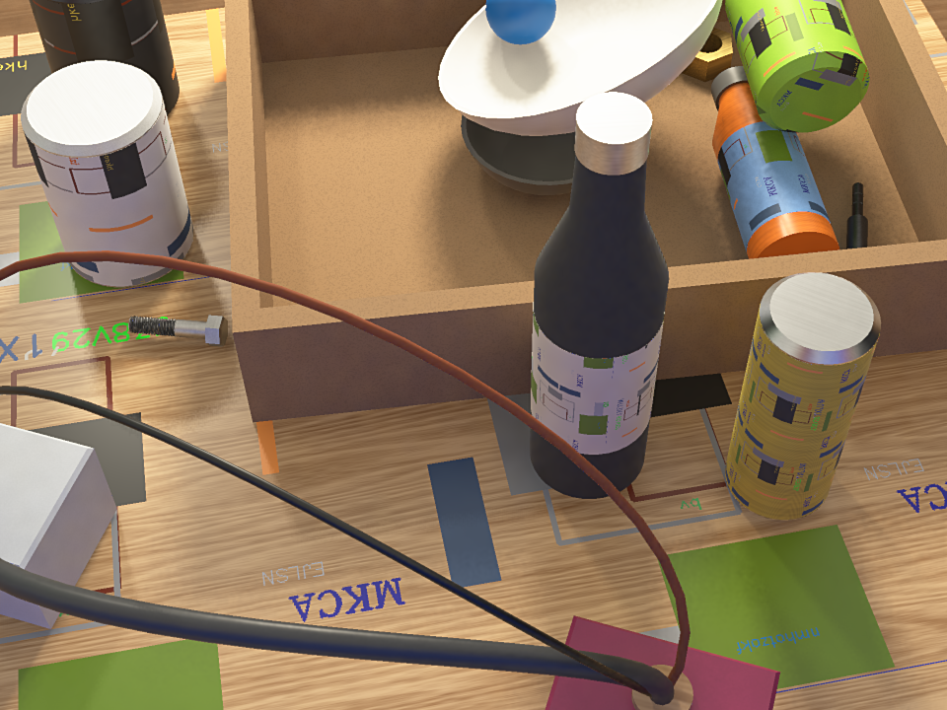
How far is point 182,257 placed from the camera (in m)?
0.839

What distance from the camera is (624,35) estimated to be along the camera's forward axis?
0.879 m

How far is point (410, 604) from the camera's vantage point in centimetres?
70.4

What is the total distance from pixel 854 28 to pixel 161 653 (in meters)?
0.564

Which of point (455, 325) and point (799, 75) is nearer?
point (455, 325)

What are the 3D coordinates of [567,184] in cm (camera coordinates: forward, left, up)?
(83.4, -5.4, 9.7)

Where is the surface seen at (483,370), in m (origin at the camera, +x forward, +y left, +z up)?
(0.762, -0.005, -0.008)

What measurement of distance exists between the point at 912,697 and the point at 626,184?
0.278m

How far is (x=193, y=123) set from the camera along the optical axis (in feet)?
3.013

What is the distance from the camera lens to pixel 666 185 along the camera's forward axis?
2.868ft

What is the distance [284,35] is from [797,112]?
331mm

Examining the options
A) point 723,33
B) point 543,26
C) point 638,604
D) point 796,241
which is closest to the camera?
point 638,604

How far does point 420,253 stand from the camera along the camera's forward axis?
843 millimetres

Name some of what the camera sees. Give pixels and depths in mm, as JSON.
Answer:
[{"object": "bottle", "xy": [599, 307], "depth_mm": 628}, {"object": "bolt", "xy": [182, 328], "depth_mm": 799}]

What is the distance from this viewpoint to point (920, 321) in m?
0.775

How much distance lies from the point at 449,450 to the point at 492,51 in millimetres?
272

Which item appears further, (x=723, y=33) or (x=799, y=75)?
(x=723, y=33)

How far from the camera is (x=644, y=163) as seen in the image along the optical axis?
1.934ft
